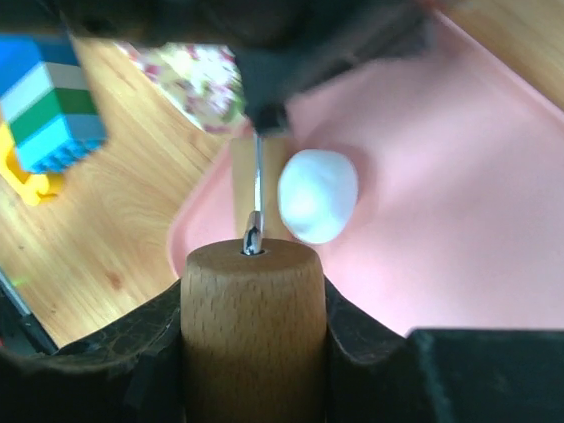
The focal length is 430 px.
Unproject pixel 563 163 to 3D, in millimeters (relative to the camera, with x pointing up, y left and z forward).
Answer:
(21, -125, 191)

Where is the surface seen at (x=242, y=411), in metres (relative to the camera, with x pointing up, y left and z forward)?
(-0.044, 0.009, 0.093)

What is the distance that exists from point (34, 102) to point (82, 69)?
42 millimetres

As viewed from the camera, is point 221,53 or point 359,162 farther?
point 221,53

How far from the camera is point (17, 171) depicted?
14.17 inches

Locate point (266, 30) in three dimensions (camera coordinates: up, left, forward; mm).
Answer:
(47, 4, 111)

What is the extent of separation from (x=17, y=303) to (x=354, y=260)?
35.0cm

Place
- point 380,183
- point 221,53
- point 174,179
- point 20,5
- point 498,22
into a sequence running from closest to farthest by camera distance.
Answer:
point 20,5, point 498,22, point 380,183, point 221,53, point 174,179

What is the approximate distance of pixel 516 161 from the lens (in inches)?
7.85

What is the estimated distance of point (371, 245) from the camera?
23.8 centimetres

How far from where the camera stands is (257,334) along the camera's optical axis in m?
0.09

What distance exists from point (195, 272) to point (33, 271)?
1.217ft

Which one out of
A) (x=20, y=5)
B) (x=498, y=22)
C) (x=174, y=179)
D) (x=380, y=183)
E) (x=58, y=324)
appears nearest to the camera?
(x=20, y=5)

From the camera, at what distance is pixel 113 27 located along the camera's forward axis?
0.311 feet

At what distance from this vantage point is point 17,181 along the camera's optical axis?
1.166ft

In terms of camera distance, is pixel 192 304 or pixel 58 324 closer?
pixel 192 304

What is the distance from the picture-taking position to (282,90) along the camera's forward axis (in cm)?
13.1

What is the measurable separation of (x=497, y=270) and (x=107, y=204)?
0.27 m

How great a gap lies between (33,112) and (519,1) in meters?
0.31

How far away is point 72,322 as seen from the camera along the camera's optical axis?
379mm

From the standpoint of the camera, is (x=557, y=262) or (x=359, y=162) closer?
(x=557, y=262)

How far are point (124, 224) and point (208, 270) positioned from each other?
0.848ft

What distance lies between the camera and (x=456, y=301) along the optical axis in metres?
0.22
